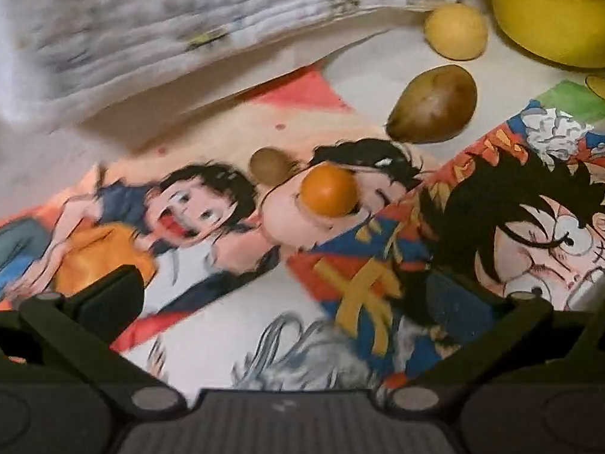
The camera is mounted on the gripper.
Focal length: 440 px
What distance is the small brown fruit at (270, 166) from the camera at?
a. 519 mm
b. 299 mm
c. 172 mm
b
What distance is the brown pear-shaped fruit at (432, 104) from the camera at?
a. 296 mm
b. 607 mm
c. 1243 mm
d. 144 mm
a
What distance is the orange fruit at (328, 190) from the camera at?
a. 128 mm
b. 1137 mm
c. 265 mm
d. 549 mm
c
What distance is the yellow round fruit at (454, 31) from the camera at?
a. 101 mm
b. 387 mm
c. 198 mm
b
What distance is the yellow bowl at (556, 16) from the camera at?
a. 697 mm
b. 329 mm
b
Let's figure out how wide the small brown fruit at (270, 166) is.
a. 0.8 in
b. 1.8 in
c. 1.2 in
c
